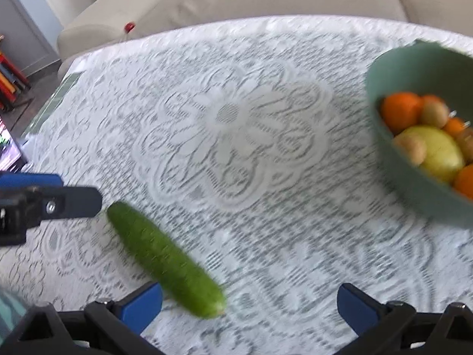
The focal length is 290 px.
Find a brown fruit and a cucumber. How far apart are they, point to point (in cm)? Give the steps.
Brown fruit: at (470, 141), depth ≈ 17.7 cm
Cucumber: at (179, 276), depth ≈ 21.3 cm
Gap across the image ≈ 26.1 cm
Depth gap = 21.3 - 17.7 = 3.6 cm
Total distance = √(gap across the image² + depth gap²) = √(26.1² + 3.6²) = 26.3 cm
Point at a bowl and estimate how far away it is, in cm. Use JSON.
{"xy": [423, 67], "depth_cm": 22.8}
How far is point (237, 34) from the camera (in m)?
0.44
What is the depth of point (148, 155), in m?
0.34
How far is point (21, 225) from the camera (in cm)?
8.8
